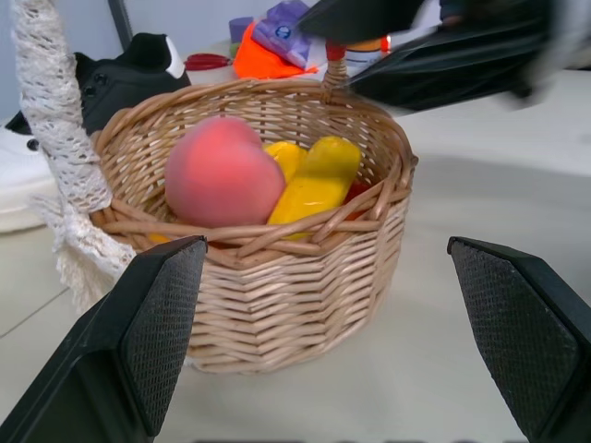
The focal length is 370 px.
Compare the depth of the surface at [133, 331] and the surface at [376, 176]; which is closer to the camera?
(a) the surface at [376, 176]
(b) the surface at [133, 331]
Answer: b
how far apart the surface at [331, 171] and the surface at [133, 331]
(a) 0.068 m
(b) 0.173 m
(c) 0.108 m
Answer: b
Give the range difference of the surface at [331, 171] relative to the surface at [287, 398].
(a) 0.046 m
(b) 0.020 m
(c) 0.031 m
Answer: c
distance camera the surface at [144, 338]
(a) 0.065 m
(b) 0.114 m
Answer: a
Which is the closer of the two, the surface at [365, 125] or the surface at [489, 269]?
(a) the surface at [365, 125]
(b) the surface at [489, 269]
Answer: b
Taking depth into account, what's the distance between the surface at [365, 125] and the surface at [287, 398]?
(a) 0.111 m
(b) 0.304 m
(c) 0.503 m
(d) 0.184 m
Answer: d
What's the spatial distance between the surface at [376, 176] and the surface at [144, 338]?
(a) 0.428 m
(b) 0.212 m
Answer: b
